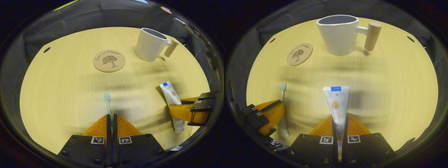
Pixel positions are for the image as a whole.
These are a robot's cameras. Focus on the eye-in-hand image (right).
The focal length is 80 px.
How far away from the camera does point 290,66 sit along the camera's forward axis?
0.182 metres

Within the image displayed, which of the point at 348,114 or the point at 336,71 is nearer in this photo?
the point at 348,114

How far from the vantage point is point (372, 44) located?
0.376ft

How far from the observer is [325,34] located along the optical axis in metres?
0.108

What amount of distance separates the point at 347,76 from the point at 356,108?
0.252 feet

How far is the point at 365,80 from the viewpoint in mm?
152

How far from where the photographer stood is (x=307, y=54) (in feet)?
0.591

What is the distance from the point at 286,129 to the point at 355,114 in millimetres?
194

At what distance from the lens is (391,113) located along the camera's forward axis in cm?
12.7

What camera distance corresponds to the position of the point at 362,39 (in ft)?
0.603

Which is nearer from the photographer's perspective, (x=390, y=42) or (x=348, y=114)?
(x=348, y=114)

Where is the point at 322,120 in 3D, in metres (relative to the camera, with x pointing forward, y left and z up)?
(0.142, 0.029, -0.085)

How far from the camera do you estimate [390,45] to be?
0.172 m

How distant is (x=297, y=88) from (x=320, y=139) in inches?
5.36

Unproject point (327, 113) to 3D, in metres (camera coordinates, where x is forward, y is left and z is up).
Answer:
(0.144, 0.018, -0.067)

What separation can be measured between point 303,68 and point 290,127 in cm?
17.9
